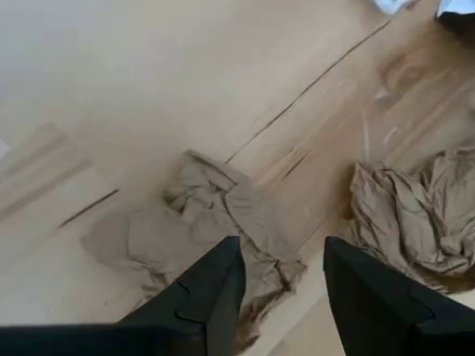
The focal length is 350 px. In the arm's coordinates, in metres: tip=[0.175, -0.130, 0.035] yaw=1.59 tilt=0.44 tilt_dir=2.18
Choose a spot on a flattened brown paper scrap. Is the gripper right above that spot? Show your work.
Flattened brown paper scrap: at (197, 220)
Spot straight below the gripper: (245, 229)
Error right in the image ≈ -0.020 m
Error up in the image ≈ 0.005 m
Image right, in the arm's axes = (cos(yaw), sin(yaw)) = (cos(1.59), sin(1.59)) = (-0.019, 1.000)
Image up, in the arm's axes = (-sin(yaw), cos(yaw)) = (-1.000, -0.019)
Move = error right × image right + error up × image up = -0.020 × (-0.019, 1.000) + 0.005 × (-1.000, -0.019) = (-0.005, -0.020) m
Goal = tip + move = (0.175, -0.130) + (-0.005, -0.020) = (0.170, -0.150) m
Length of the move = √((-0.005)² + (-0.020)²) = 0.021 m
Lined up (within 0.02 m)? 0.021 ≥ 0.02, so no
